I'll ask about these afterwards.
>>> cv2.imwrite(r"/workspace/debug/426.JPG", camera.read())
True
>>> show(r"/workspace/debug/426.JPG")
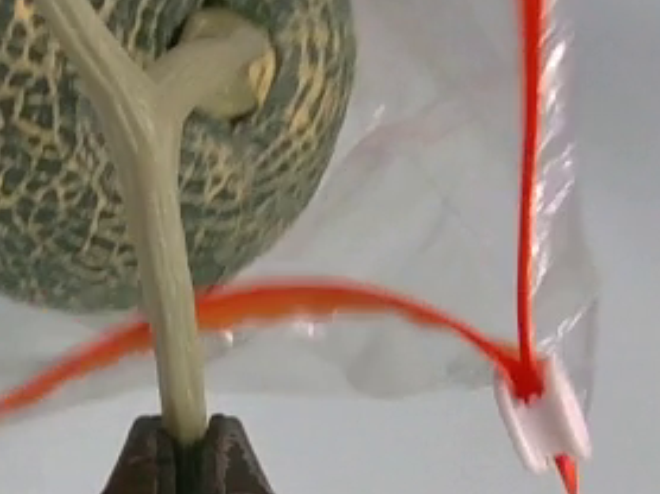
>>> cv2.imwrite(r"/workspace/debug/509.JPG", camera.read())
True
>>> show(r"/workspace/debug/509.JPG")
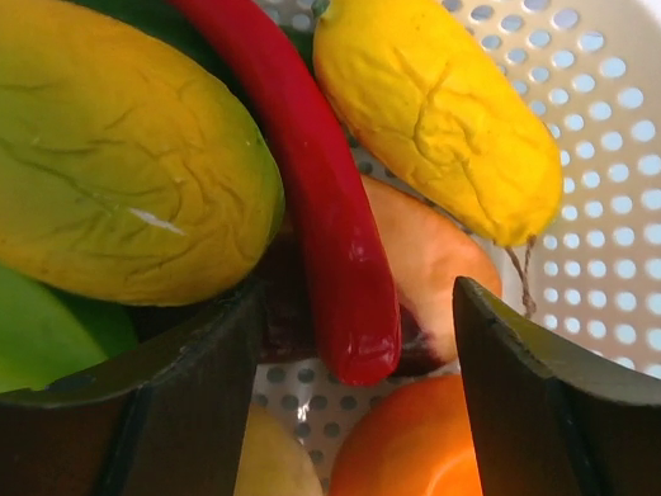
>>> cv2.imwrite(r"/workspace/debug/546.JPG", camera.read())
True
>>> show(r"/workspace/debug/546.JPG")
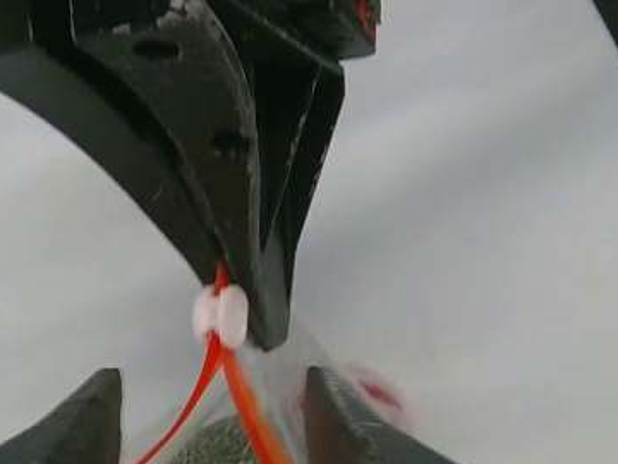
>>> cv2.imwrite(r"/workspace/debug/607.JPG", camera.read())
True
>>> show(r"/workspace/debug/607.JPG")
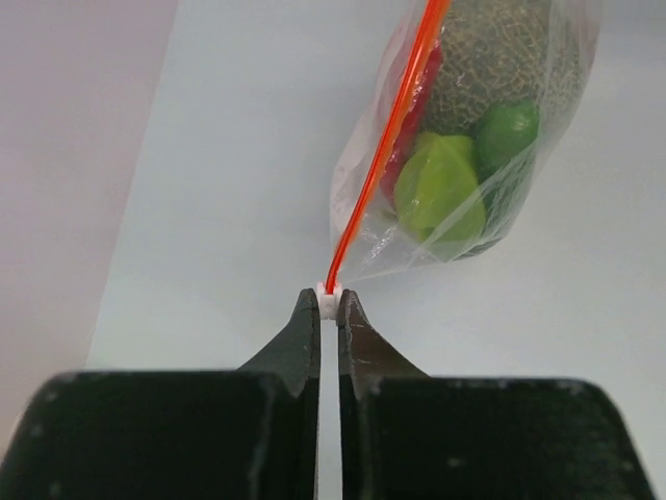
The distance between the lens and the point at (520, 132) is 212 mm.
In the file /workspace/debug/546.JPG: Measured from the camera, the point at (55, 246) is 482 mm away.
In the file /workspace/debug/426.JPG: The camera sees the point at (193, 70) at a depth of 169 mm.
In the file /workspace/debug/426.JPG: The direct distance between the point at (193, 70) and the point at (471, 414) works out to 239 mm.
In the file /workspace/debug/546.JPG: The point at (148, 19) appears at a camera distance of 120 mm.
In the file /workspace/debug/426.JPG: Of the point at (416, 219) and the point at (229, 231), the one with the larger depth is the point at (416, 219).
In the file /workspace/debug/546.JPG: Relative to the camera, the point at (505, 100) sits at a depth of 447 mm.
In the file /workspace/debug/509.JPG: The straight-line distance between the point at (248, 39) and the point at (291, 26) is 46 mm.
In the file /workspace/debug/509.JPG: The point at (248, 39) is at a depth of 133 mm.
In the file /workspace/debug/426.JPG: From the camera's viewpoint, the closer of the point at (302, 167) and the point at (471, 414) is the point at (302, 167).
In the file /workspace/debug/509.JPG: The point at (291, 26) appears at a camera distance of 173 mm.
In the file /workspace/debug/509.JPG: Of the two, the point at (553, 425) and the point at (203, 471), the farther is the point at (203, 471).
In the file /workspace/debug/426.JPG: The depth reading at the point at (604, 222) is 397 mm.
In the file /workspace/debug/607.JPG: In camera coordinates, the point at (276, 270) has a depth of 415 mm.
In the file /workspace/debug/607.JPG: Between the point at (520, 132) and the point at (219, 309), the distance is 332 mm.
